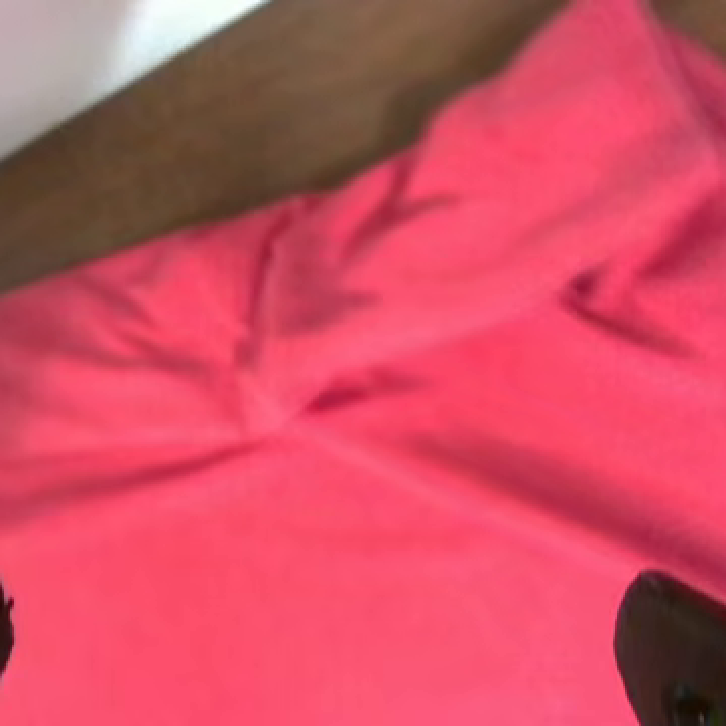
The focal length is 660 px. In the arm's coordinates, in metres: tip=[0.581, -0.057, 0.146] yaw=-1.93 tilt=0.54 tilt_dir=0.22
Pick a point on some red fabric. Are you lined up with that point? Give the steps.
Red fabric: pixel (321, 446)
Spot straight below the gripper: (442, 465)
Error right in the image ≈ -0.046 m
Error up in the image ≈ 0.005 m
Image right, in the arm's axes = (cos(yaw), sin(yaw)) = (cos(-1.93), sin(-1.93)) = (-0.352, -0.936)
Image up, in the arm's axes = (-sin(yaw), cos(yaw)) = (0.936, -0.352)
Move = error right × image right + error up × image up = -0.046 × (-0.352, -0.936) + 0.005 × (0.936, -0.352) = (0.021, 0.041) m
New position = tip + move = (0.581, -0.057) + (0.021, 0.041) = (0.602, -0.016) m
Length of the move = √(0.021² + 0.041²) = 0.046 m
Lined up (within 0.02 m)? 0.046 ≥ 0.02, so no
